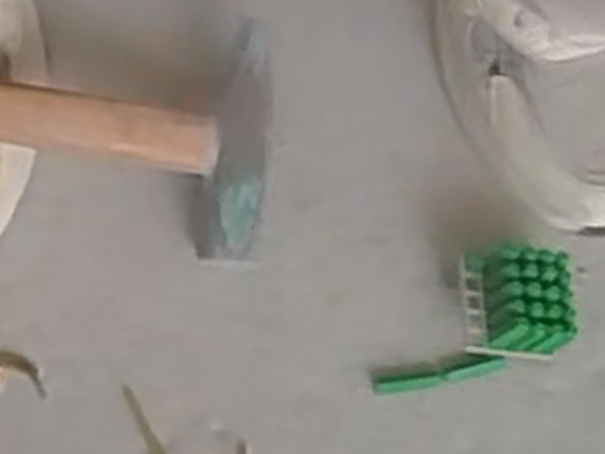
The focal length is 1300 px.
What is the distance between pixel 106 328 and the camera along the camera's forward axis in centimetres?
53.4

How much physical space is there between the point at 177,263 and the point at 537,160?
15.5 cm

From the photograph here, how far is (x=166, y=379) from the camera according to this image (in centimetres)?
52.4

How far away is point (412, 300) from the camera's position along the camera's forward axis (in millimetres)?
537

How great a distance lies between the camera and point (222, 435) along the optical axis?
0.52 m

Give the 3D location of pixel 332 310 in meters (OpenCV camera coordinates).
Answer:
(0.013, 0.035, 0.534)

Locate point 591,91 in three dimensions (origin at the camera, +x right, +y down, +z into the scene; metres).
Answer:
(0.116, -0.054, 0.514)

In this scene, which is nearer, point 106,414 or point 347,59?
point 106,414

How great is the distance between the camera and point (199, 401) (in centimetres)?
52.0

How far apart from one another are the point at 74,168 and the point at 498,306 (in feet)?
0.62

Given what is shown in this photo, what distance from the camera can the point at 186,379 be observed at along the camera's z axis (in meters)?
0.52

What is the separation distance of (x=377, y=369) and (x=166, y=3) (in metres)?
0.19

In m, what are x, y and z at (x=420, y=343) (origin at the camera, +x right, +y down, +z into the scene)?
(0.049, 0.048, 0.529)

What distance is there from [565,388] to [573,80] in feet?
0.41

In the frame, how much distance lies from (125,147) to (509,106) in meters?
0.15

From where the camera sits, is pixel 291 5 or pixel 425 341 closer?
pixel 425 341

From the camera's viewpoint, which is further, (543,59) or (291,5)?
(291,5)

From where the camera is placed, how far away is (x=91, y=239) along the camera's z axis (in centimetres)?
54.8

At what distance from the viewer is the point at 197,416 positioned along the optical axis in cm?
51.8

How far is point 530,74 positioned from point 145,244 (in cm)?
17.4

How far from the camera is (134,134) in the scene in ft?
1.67
